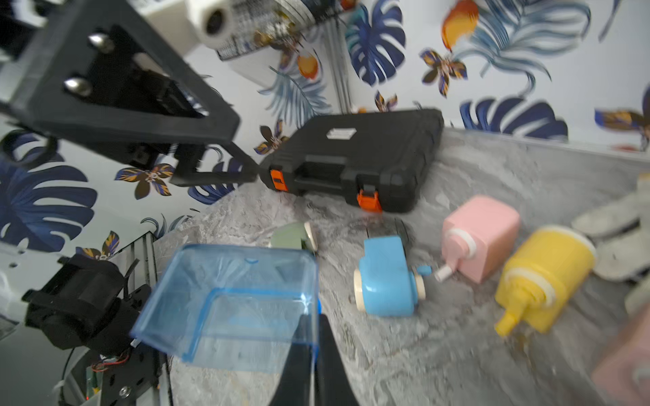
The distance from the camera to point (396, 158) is 39.0 cm.
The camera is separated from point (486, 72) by 50.4 cm.
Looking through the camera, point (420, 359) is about 24.4 cm away.
